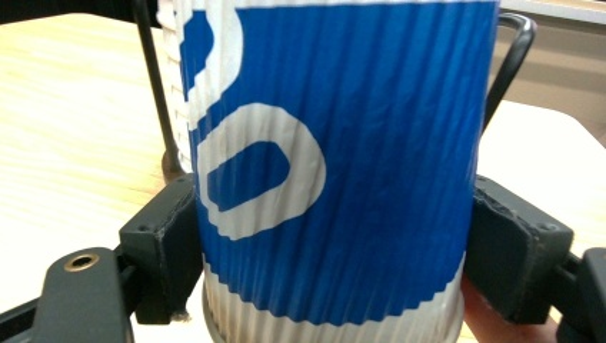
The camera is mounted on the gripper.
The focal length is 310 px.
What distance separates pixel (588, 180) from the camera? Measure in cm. 28.9 cm.
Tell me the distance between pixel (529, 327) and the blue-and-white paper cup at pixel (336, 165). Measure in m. 0.063 m.
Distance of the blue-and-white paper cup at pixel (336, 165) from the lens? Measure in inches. 1.9 in.
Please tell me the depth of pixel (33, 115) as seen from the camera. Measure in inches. 10.6 in.
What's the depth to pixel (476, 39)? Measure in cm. 4.7 cm.
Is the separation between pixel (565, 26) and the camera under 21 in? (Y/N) N.
